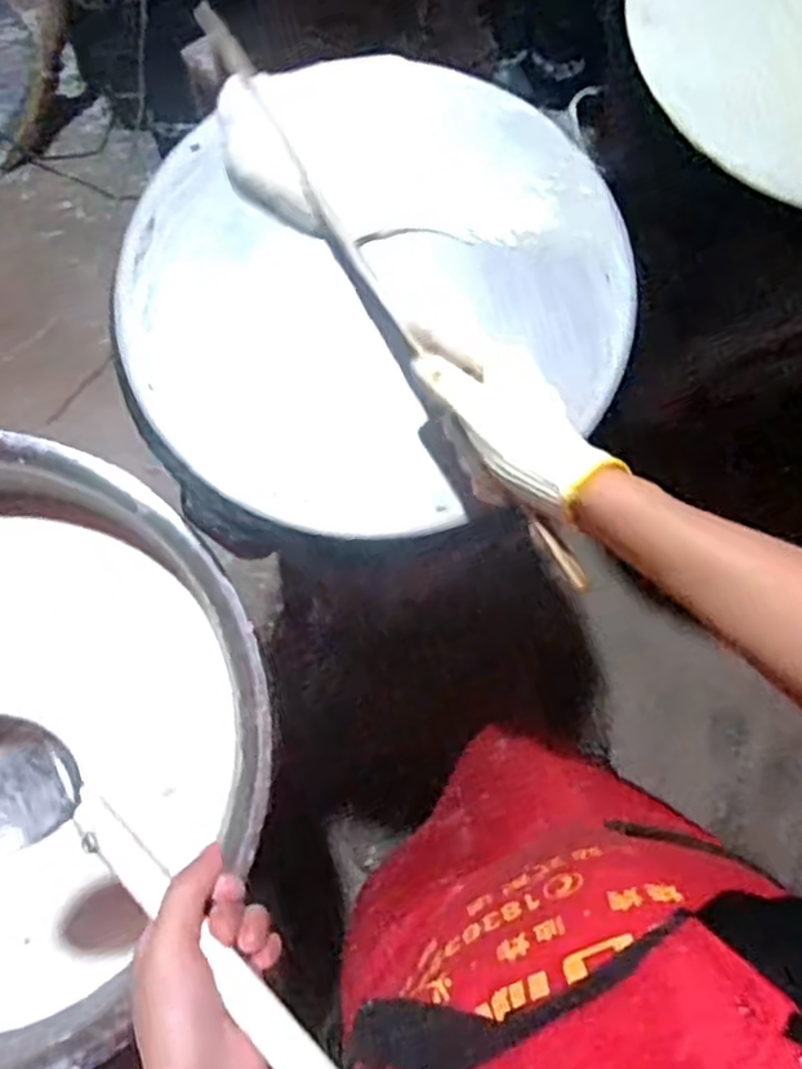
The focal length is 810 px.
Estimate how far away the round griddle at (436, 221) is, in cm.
59.1
